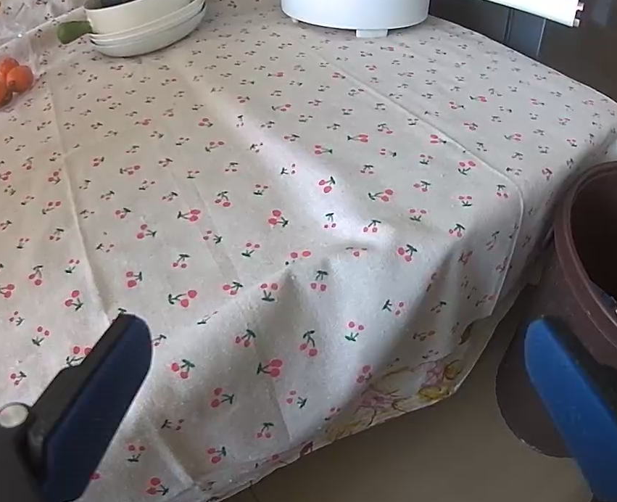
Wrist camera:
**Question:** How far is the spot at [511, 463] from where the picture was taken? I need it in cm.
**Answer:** About 46.7 cm from the camera.

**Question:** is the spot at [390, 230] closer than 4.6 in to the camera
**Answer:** nope

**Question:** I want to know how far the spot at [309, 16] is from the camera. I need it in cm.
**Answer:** Depth: 52.5 cm.

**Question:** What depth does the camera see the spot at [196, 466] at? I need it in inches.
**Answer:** Somewhere near 9.7 in.

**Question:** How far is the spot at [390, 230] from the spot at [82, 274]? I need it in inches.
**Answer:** Just about 8.3 in.

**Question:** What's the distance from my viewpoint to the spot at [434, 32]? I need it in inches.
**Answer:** Around 21.4 in.

